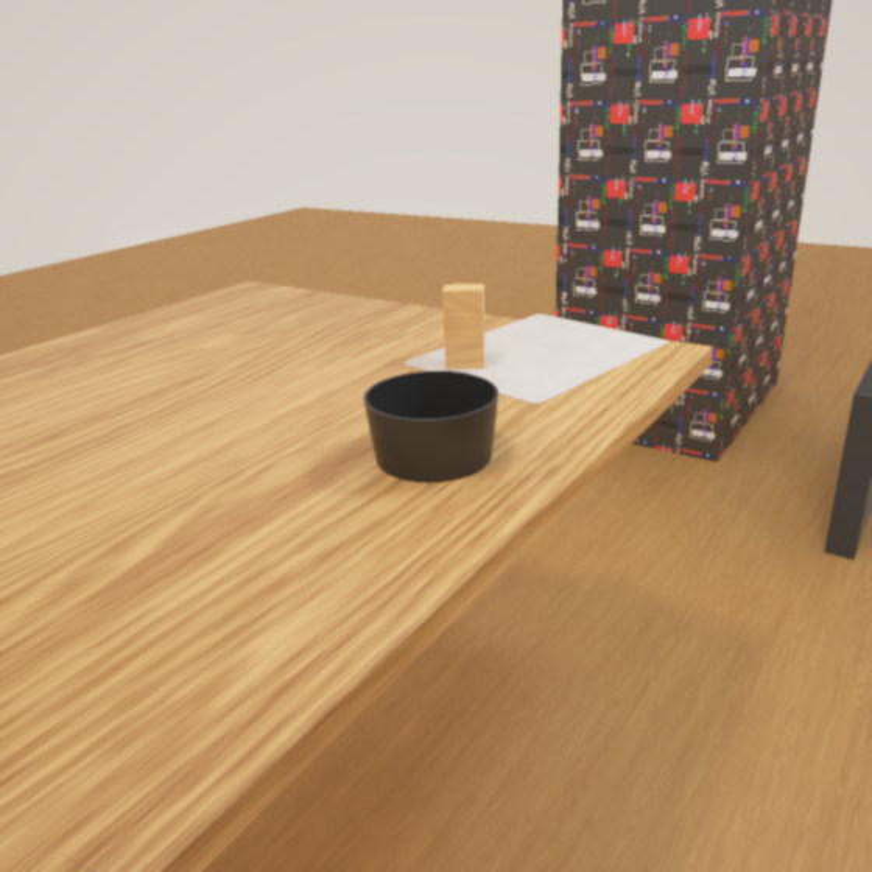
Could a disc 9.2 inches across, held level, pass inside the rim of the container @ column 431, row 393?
No
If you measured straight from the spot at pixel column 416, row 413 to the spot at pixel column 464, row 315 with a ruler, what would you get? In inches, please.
8.5
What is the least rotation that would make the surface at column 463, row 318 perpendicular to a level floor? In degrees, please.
0
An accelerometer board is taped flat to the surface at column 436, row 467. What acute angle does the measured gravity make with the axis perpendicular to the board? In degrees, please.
83
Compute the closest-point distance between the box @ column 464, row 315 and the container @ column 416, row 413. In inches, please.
7.6
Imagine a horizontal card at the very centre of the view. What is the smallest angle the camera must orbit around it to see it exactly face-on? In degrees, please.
65
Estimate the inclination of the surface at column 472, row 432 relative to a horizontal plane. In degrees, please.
84
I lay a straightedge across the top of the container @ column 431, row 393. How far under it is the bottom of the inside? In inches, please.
2.7
